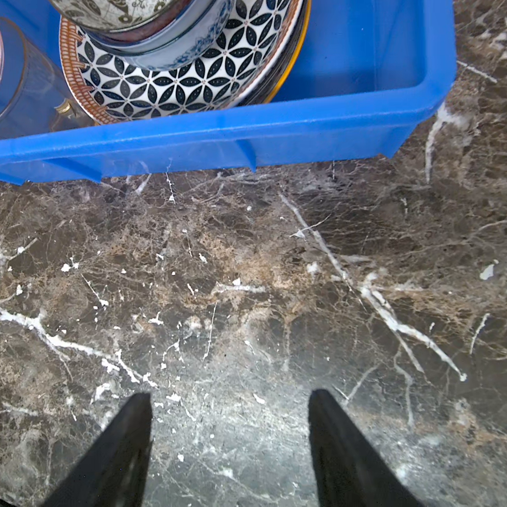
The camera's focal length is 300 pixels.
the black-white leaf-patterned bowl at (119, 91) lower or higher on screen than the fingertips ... higher
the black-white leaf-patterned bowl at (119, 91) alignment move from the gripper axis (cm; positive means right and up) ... [-9.1, 7.5]
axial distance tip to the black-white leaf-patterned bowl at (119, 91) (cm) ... 21.8
